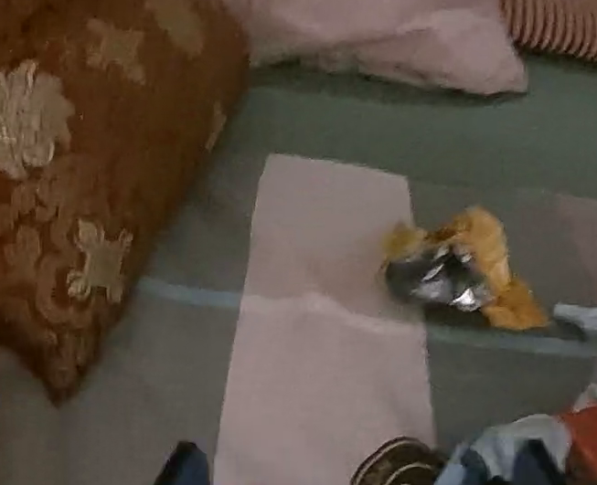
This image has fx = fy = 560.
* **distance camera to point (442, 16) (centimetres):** 67.7
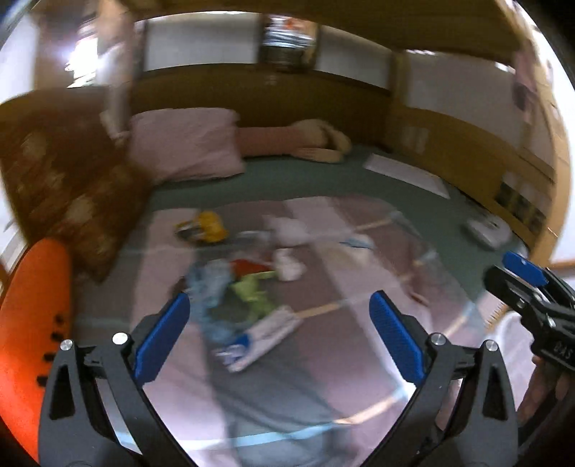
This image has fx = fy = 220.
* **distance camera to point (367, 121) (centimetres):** 148.3
